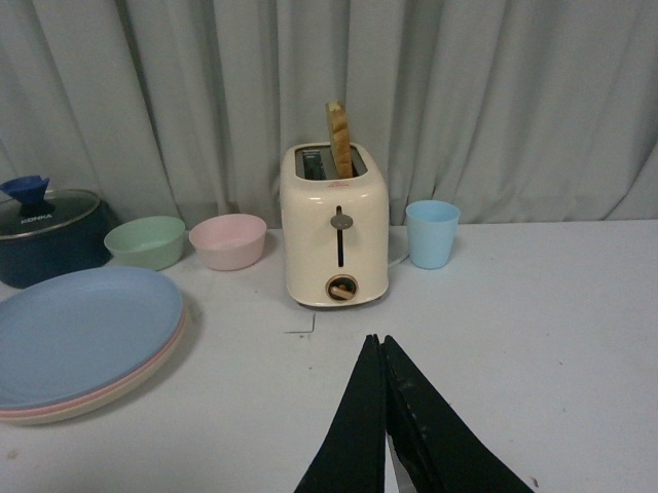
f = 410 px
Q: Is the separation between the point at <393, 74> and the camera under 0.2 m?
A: no
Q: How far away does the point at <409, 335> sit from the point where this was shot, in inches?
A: It's about 19.1 in away.
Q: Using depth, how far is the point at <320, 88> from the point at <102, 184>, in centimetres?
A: approx 38.4 cm
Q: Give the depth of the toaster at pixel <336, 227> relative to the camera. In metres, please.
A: The depth is 0.447 m.
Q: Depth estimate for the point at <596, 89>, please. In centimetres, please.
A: Maybe 59.1 cm.
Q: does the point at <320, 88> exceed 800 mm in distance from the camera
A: no
